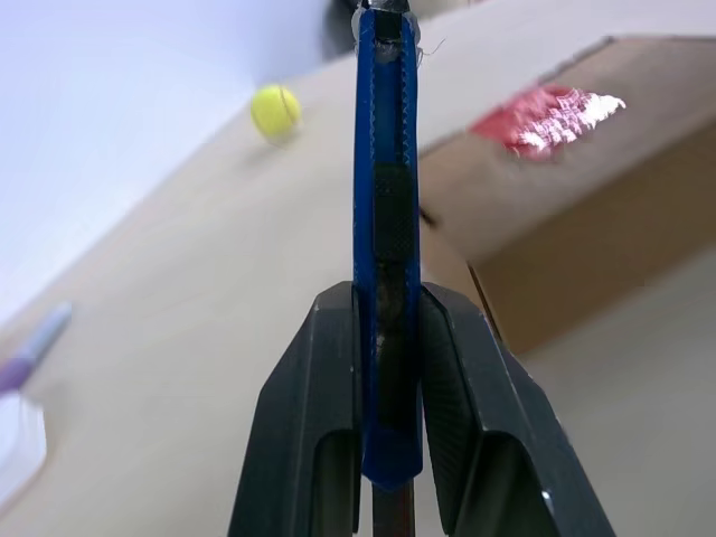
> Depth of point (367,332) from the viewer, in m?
About 0.085 m
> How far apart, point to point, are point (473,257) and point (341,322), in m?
About 0.081 m
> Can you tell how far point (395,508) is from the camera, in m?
About 0.084 m
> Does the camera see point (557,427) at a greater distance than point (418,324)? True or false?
False
